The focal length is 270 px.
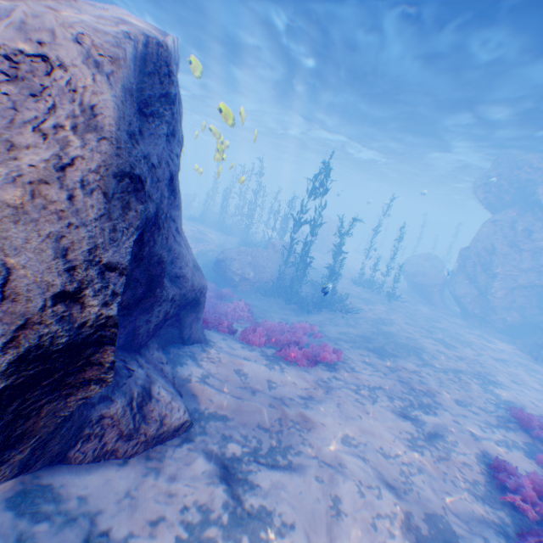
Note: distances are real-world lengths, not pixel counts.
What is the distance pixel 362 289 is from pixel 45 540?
68.1 feet

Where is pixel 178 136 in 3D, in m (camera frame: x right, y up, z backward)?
(-1.86, 2.71, -5.44)

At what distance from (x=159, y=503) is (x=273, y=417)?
282 centimetres

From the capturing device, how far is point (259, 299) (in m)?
16.9

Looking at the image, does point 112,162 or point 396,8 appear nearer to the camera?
point 112,162

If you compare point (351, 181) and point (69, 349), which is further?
point (351, 181)

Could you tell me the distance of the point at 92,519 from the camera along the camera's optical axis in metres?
3.09

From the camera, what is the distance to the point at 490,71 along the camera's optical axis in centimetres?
1245

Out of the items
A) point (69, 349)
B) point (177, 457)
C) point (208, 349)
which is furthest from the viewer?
point (208, 349)

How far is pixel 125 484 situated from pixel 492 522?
650cm

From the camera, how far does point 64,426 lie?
3008 mm

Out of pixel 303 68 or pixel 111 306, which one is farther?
pixel 303 68

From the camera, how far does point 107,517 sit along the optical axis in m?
3.19

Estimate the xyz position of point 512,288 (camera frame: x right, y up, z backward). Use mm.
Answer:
(16976, -1164, -19094)

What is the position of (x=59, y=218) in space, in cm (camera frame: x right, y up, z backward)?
(-183, 46, -235)

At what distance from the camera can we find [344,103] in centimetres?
2019

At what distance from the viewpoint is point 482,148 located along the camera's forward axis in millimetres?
21203

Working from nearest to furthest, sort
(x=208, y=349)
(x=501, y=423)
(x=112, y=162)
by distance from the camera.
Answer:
(x=112, y=162)
(x=208, y=349)
(x=501, y=423)

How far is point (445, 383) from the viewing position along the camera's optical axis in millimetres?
9914

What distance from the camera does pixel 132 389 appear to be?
4.11m

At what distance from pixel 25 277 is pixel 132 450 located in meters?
3.10

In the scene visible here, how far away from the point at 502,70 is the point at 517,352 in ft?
49.5

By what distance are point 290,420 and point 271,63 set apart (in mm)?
20173
